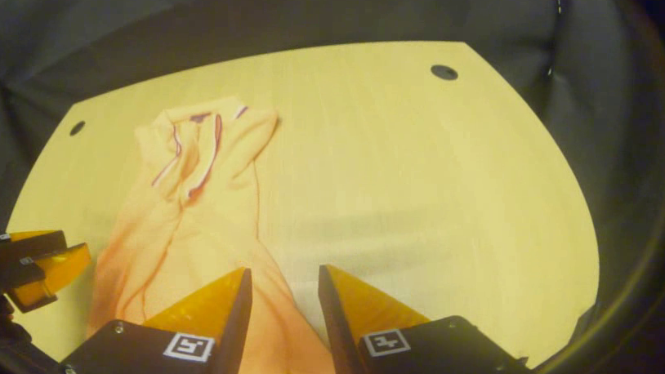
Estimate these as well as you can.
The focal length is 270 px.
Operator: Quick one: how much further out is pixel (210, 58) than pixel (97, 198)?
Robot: about 19.8cm
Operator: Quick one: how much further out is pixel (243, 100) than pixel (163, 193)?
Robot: about 14.9cm
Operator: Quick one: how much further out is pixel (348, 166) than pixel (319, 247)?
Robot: about 6.2cm
